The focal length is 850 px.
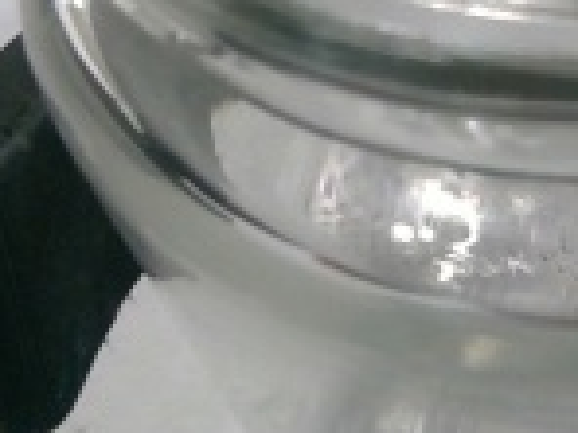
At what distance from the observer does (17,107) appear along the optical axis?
8.6 cm

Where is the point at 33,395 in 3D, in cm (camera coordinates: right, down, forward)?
(-2.3, 1.7, 8.7)

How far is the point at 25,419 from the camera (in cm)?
8.8

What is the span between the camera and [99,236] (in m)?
0.094

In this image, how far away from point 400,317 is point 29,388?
0.123 ft

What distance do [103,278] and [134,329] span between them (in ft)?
0.275

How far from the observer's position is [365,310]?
7.1 centimetres

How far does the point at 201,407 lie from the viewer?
17.0 centimetres

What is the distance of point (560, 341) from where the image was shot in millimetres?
67

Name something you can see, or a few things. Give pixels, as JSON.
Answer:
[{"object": "jar", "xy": [548, 142]}]

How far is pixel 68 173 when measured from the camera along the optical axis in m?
0.088

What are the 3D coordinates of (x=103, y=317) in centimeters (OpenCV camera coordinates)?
(-1.9, 1.0, 9.6)

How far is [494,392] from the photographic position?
70 mm
